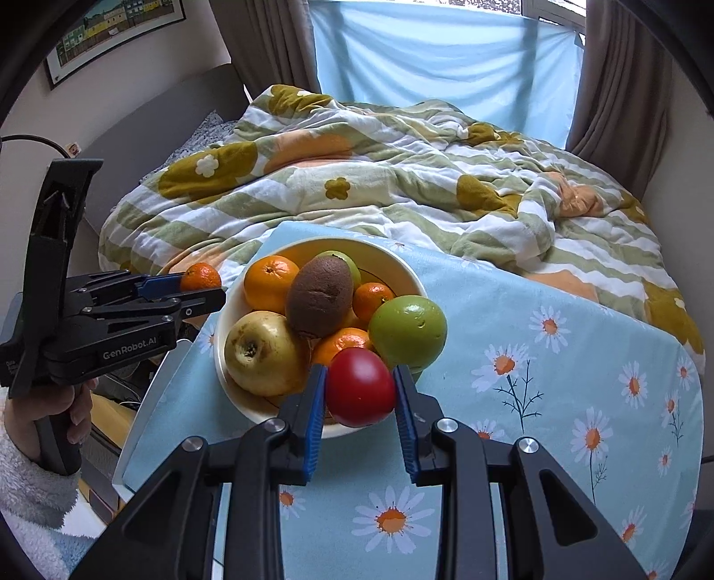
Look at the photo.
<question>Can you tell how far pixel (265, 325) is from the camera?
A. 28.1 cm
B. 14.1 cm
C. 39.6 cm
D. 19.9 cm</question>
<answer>D</answer>
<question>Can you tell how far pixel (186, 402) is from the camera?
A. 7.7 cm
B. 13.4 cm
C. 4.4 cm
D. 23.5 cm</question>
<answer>D</answer>
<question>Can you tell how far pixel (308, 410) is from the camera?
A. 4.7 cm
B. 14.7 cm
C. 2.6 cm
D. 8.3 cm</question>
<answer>D</answer>
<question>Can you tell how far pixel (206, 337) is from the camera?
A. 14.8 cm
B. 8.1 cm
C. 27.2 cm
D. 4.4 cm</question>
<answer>C</answer>
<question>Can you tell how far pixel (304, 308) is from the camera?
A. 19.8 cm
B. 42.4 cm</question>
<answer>A</answer>
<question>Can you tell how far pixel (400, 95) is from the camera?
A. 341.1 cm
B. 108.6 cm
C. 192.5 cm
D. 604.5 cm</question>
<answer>B</answer>
